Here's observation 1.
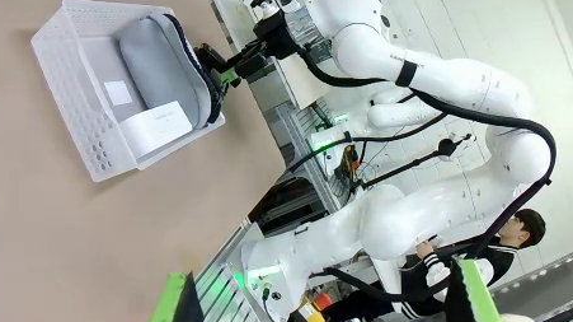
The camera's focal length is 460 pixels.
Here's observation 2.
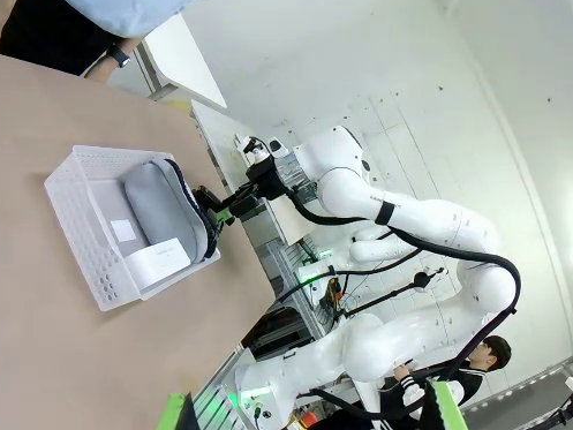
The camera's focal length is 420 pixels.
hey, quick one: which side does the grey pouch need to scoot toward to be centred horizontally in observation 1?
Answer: right
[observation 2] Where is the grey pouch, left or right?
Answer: left
